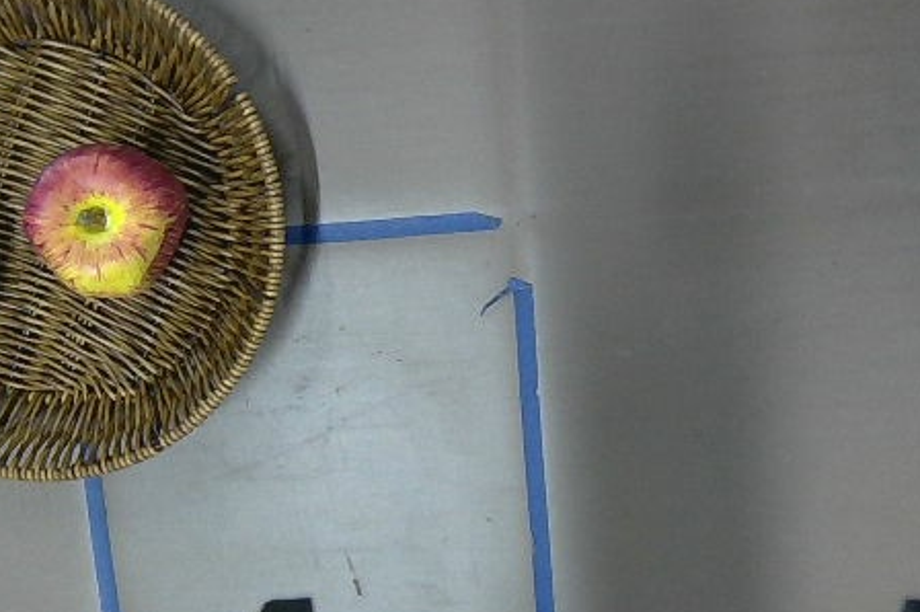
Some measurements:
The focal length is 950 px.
The span of the apple at (107, 206) from edge to edge is 7cm.
From where the picture was taken, the apple at (107, 206) is about 43cm away.
